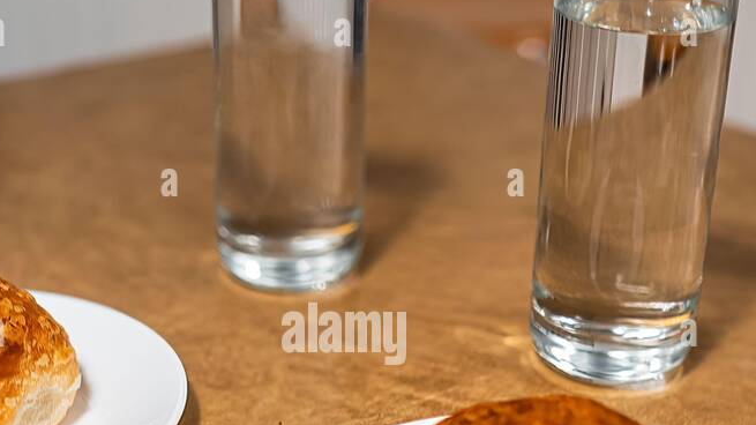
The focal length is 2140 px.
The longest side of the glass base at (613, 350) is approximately 5.8 centimeters.
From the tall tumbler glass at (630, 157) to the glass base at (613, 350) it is 7.7 centimeters.
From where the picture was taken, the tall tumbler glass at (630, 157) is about 76.3 centimeters away.
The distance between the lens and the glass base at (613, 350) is 80.0 centimeters.
